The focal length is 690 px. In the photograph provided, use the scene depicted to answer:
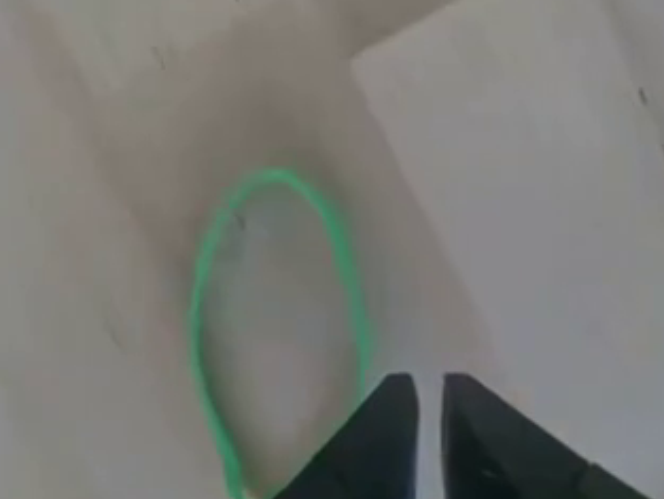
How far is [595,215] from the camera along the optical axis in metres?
0.128

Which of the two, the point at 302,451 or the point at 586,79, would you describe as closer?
the point at 586,79

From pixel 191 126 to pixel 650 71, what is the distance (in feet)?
0.276

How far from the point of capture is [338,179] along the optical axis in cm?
13.2

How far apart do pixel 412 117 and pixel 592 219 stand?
0.128 feet

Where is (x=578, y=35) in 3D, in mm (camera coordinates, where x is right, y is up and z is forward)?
(44, 38, 122)

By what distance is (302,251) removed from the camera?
0.136m

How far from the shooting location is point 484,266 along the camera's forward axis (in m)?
0.132

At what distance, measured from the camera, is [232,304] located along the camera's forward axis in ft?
0.458

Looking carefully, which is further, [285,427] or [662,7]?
[285,427]

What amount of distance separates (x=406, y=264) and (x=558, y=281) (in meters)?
0.030

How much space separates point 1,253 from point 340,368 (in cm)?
7.3

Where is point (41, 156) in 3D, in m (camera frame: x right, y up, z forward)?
(-0.056, 0.018, 0.138)

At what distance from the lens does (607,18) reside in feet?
0.397

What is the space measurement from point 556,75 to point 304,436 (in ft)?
0.284

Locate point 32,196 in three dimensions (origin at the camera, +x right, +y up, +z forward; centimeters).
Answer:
(-5.9, 1.0, 14.0)

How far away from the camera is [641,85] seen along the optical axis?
12.3 cm

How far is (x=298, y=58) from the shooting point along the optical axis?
5.06 inches

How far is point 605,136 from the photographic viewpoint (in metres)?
0.125

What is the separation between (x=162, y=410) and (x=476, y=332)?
68 mm
